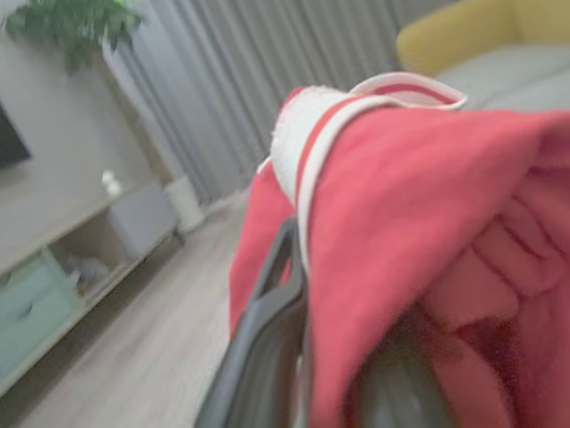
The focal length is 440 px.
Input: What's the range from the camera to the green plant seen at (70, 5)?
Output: 260.4 centimeters
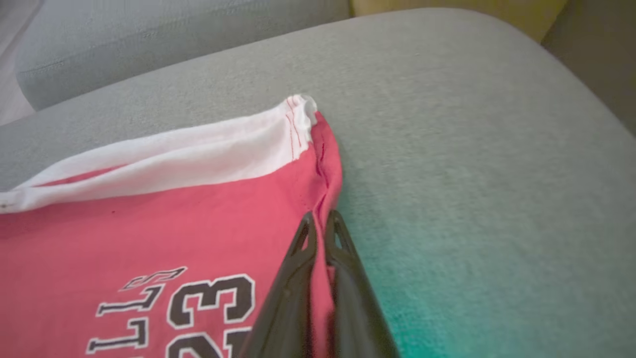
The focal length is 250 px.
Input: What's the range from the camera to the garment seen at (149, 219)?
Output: 15.3 centimeters
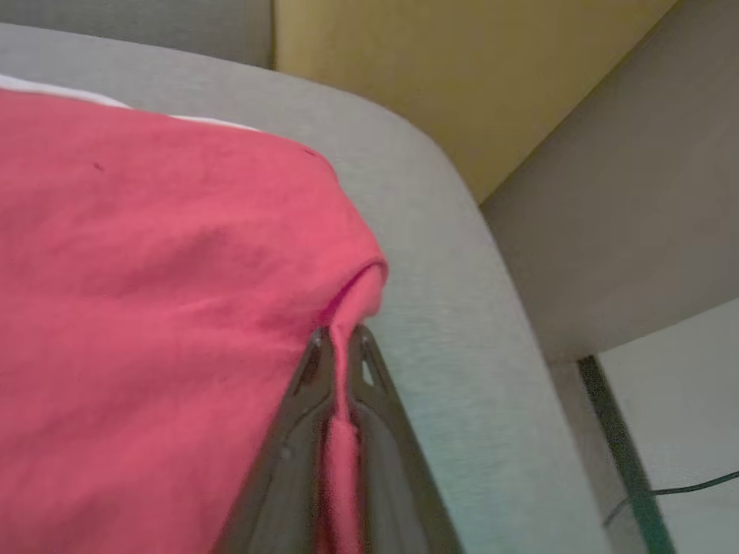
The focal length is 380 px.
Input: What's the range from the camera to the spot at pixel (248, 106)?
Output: 22.9 centimeters
